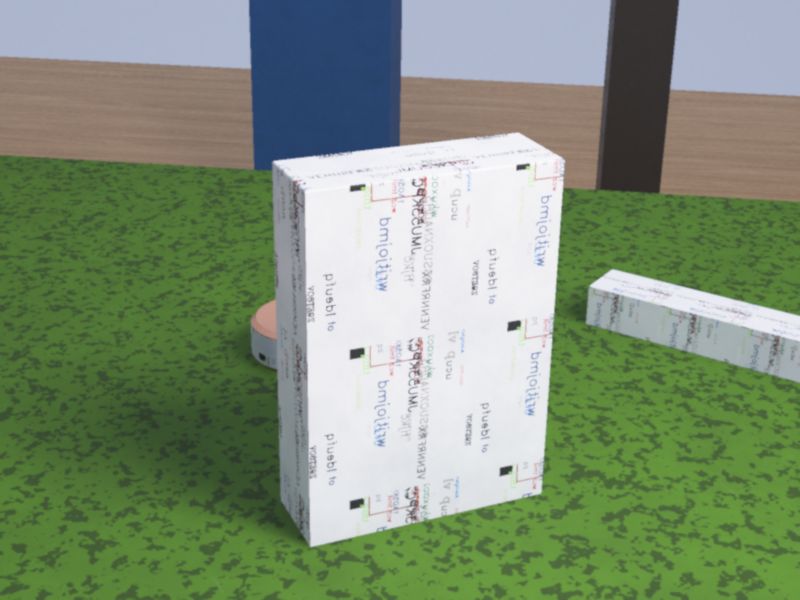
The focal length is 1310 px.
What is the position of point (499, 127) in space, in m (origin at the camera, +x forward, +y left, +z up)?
(4.917, -0.374, 0.648)

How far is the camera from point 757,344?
3.440 ft

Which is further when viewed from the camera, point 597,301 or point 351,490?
point 597,301

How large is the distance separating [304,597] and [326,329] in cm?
16.1

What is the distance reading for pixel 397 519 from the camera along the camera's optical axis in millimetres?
844

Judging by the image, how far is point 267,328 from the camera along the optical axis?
3.396 ft

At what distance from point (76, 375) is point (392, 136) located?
2666mm

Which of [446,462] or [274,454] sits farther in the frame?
[274,454]

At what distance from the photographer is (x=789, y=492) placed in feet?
2.928

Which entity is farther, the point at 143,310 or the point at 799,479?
the point at 143,310

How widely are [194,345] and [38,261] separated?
0.247 m

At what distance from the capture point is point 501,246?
0.794m

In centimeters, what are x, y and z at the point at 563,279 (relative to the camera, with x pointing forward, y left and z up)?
(122.4, -15.3, 1.9)

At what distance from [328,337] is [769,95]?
4960mm

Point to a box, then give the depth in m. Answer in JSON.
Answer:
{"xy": [413, 330], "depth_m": 0.792}

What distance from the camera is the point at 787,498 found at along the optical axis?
2.905 ft

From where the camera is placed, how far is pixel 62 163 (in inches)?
59.56

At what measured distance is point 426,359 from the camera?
0.804 metres
